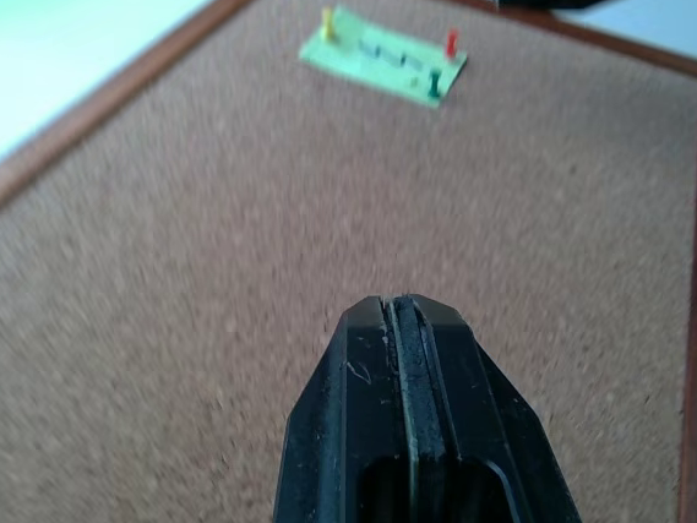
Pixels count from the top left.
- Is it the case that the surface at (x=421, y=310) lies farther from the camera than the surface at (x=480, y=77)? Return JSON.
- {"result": false}
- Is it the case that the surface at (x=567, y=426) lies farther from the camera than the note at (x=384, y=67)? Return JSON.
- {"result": false}
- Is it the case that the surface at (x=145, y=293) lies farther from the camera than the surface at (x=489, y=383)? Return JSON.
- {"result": true}
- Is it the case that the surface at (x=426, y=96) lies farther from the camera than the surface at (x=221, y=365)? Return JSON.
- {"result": true}
